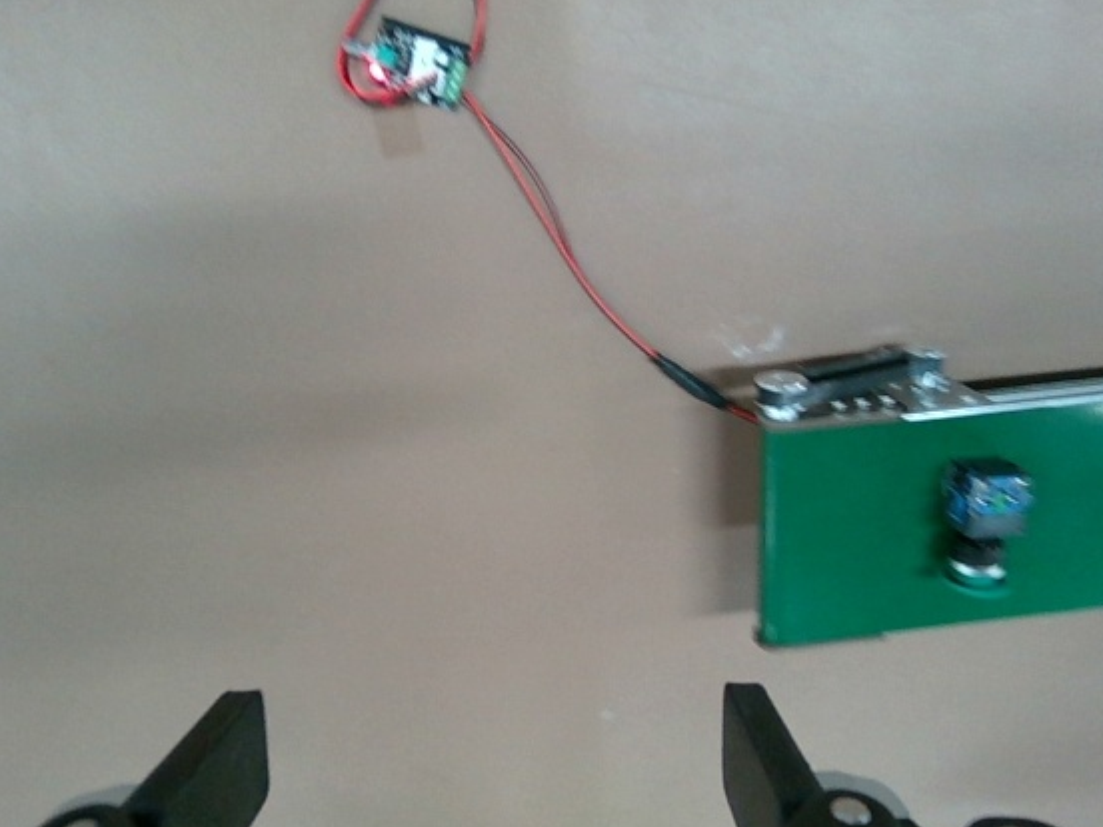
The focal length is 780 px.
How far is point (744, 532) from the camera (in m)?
0.540
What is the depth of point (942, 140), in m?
0.455
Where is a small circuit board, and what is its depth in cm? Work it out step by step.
Position in the image: (424, 62)
Opposite edges: (371, 48), (464, 80)
Apparent span = sqrt((464 - 371)^2 + (80 - 48)^2) = 98 px
Physical span ≈ 5.1 cm
Distance from the camera = focal length * physical span / apparent span = 780 * 5.1 / 98 = 40.6 cm
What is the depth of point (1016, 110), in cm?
45.1
